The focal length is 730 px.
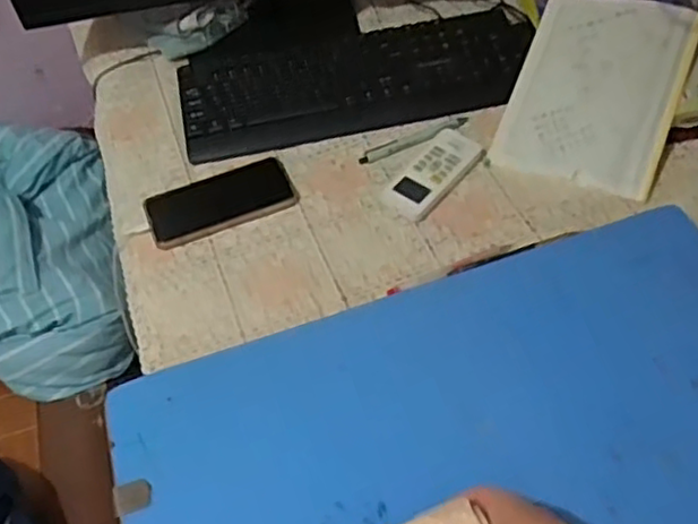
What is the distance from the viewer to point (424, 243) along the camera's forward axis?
30.81 inches

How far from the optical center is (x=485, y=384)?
66.2 cm

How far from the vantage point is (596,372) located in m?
0.66

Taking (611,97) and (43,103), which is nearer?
(611,97)

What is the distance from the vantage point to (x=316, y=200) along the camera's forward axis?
828mm

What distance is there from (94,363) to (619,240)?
2.425 feet

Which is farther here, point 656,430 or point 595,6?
point 595,6

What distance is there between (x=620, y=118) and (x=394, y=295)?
1.116ft

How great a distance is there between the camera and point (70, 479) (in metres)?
1.01

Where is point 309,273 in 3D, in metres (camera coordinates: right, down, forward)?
(-0.042, 0.012, 0.771)

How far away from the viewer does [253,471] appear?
62.0 cm

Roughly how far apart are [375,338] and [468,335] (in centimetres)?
8.8

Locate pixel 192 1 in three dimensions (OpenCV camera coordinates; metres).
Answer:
(-0.214, -0.357, 0.996)

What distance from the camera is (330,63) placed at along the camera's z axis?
937mm

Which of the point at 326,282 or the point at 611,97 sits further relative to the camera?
the point at 611,97

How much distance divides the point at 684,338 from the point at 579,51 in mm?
382

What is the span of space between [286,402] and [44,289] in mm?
560

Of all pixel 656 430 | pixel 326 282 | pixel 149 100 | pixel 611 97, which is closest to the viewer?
pixel 656 430

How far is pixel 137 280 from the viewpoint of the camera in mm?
778

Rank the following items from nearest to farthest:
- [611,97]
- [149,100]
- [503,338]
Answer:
[503,338]
[611,97]
[149,100]

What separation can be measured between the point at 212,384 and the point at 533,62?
53.8 cm

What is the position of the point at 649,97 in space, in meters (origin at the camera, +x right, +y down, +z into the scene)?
(0.342, -0.187, 0.840)

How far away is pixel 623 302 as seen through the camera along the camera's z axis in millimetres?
698
